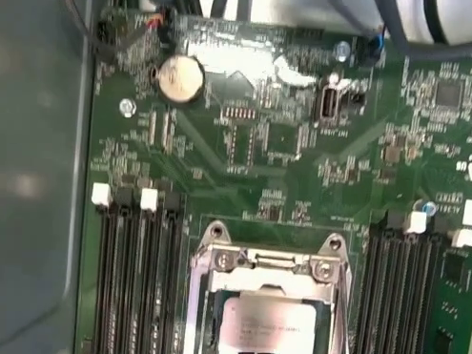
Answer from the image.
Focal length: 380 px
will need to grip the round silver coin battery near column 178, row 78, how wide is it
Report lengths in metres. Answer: 0.022 m.
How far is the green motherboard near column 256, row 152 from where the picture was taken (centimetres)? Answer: 17.7 cm.
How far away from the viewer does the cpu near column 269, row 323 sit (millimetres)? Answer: 176 mm.
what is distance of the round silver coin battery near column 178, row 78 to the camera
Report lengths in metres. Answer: 0.168 m.
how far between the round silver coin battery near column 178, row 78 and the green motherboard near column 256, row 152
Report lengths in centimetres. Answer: 4.8 cm.
